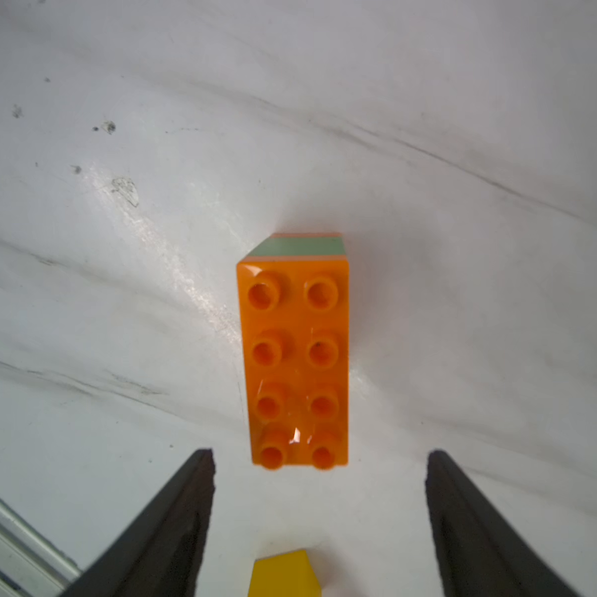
Pointing the TCP at the orange brick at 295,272 means moving it in the image up.
The along-axis distance from the fingertips to the orange brick works out to 0.02 m.
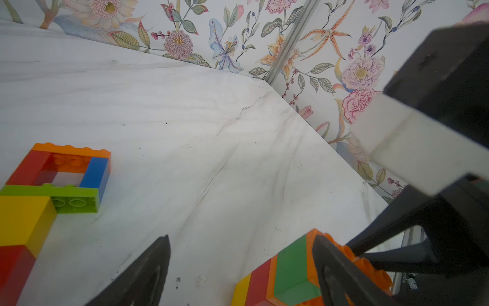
Pointing the TCP at the yellow brick at 245,284 means moving it in the image down.
The along-axis distance from the fingertips to the yellow brick at 245,284 works out to 0.04 m.
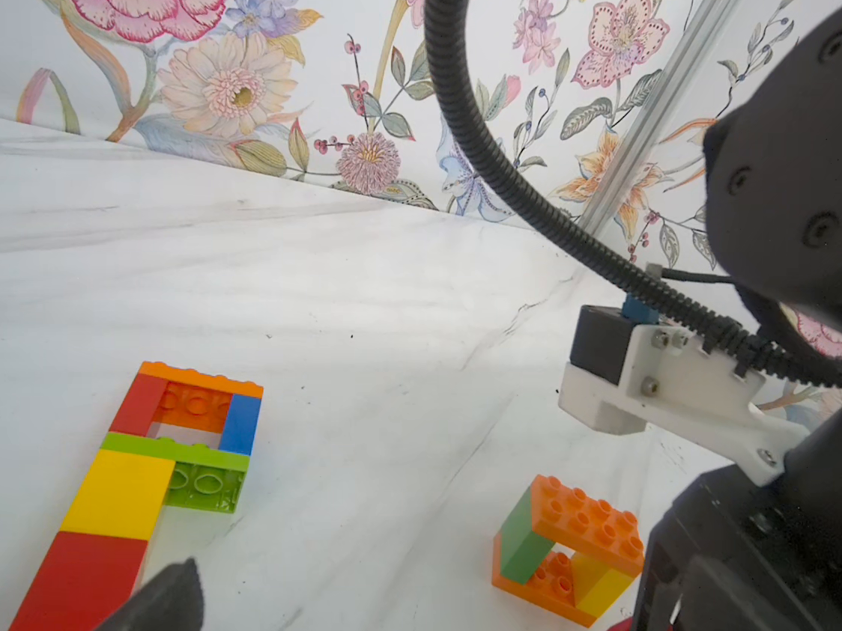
The along-axis distance from the fingertips to the orange brick at 573,519 works out to 0.13 m.
